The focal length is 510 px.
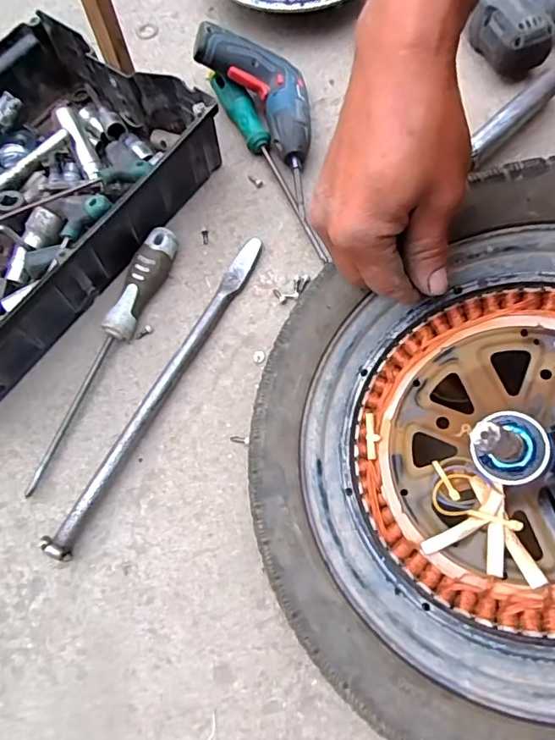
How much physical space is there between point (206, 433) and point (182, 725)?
0.692 feet

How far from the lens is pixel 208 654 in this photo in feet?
1.235

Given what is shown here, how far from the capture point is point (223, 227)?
51.0 cm

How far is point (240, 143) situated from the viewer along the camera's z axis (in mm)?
544

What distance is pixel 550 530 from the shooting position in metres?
0.291

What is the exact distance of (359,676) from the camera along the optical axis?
0.983 feet

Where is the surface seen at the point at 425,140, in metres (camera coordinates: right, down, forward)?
(0.072, -0.112, 0.249)

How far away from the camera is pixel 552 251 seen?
0.313 m

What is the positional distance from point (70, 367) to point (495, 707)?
0.400 meters

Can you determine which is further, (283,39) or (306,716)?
(283,39)

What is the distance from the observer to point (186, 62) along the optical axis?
585 mm

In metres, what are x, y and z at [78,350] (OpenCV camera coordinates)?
(-0.182, -0.018, 0.468)

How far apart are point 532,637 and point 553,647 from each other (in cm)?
1.0

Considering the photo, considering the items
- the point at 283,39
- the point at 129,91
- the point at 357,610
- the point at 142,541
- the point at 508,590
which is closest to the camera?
the point at 508,590

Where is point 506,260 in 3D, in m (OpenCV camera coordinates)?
(0.148, -0.071, 0.330)

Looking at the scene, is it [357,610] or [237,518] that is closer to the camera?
[357,610]

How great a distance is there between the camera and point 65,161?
51.7 centimetres

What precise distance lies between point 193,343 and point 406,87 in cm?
27.0

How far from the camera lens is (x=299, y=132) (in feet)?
1.626

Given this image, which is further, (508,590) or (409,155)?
(508,590)

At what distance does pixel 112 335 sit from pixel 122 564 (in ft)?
0.627

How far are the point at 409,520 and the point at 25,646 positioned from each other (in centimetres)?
30.1

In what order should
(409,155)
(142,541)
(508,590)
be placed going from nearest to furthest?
(409,155)
(508,590)
(142,541)
